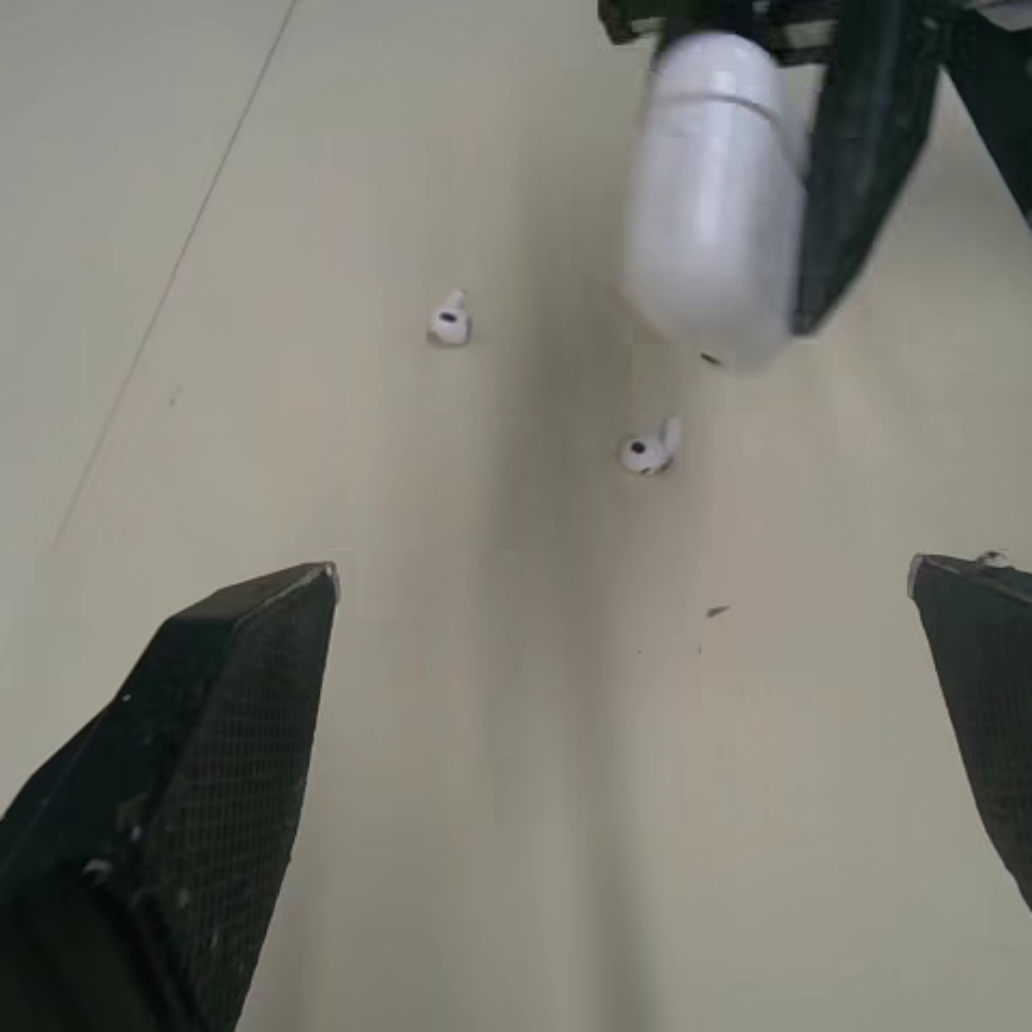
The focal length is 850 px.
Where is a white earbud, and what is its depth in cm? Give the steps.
Pixel: (646, 452)
Edge pixels: (624, 464), (678, 438)
Apparent size = sqrt((678 - 624)**2 + (464 - 438)**2) = 60 px
Actual size ~ 2.0 cm
Depth = focal length * actual size / apparent size = 850 * 2.0 / 60 = 28.3 cm
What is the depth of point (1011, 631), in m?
0.079
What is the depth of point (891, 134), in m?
0.114
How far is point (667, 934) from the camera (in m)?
0.196
